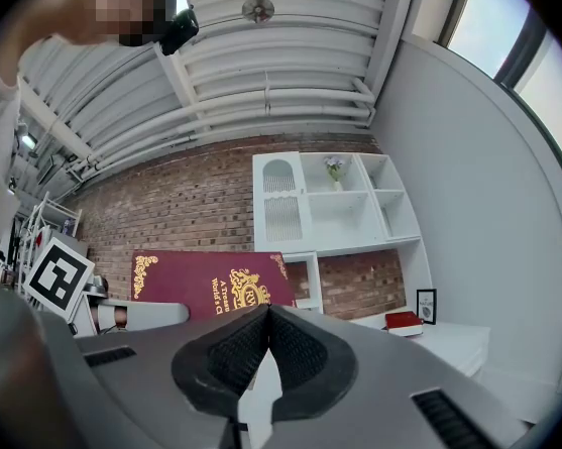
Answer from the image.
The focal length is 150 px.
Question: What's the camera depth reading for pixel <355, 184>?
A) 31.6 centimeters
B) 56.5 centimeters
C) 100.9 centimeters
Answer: C

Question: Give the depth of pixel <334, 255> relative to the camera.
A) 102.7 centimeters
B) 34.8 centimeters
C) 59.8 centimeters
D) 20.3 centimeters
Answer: A

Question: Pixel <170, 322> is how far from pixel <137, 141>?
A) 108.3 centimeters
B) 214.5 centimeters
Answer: B

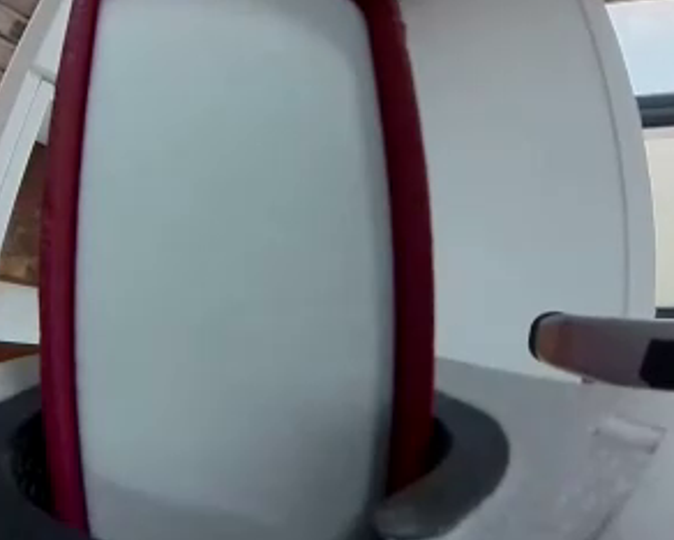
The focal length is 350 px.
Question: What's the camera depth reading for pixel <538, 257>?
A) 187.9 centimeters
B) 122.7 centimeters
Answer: B

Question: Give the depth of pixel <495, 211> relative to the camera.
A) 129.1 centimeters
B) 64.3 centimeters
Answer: A

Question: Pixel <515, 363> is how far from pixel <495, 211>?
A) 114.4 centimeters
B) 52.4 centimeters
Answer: B

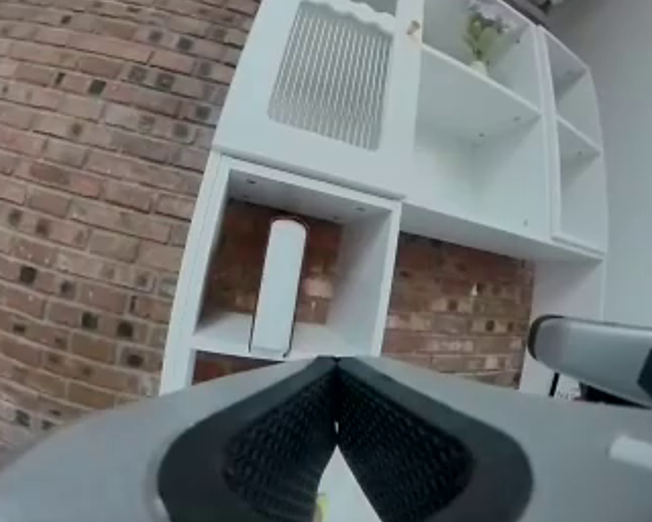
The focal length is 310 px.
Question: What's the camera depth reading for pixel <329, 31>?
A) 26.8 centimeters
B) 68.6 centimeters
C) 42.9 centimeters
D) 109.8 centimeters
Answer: C

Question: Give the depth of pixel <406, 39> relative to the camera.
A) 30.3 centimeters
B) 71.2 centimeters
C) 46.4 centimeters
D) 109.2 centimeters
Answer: C

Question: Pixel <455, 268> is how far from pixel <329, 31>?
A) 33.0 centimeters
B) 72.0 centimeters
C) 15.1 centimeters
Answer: B

